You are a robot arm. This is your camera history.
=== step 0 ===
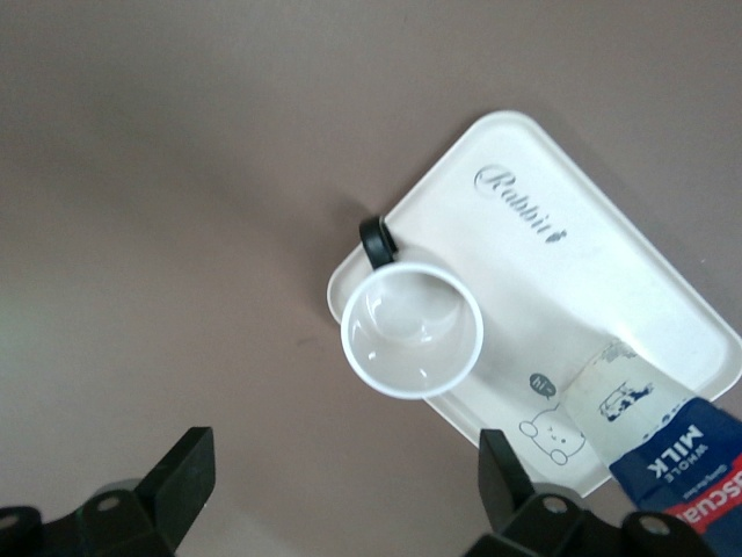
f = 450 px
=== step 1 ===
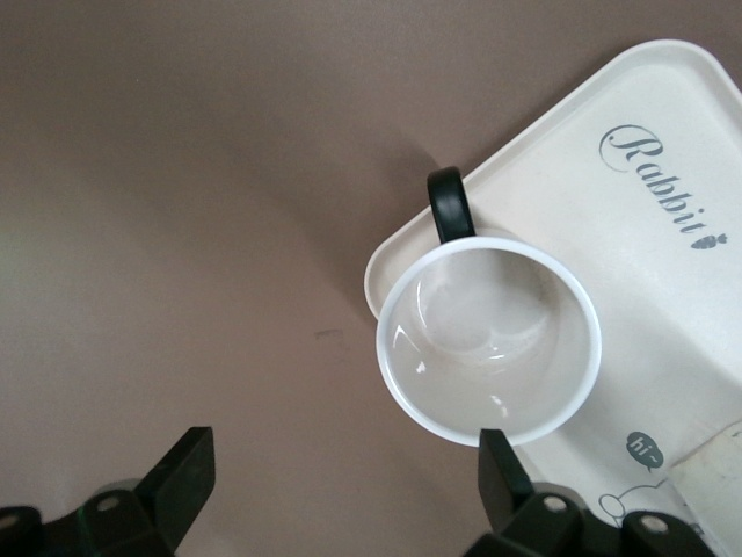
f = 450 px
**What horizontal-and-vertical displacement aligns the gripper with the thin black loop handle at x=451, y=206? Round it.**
4cm right, 9cm up.

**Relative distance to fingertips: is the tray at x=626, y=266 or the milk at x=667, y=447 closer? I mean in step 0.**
The milk.

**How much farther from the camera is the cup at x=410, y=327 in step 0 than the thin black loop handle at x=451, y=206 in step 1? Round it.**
19cm.

